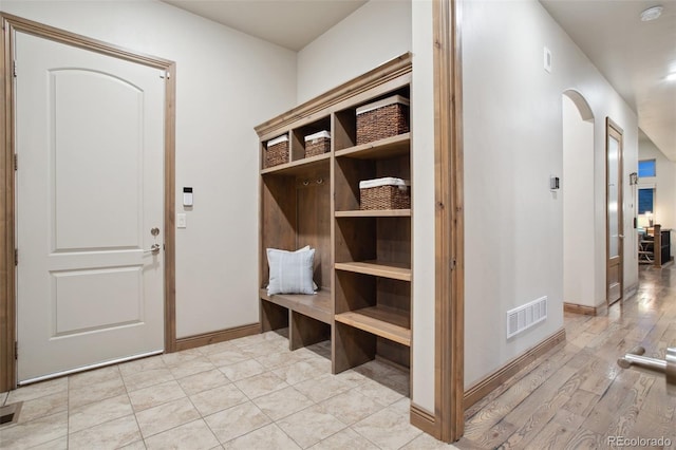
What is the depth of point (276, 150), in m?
3.152
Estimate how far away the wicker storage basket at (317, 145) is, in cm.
269.7
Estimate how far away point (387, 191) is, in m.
2.197
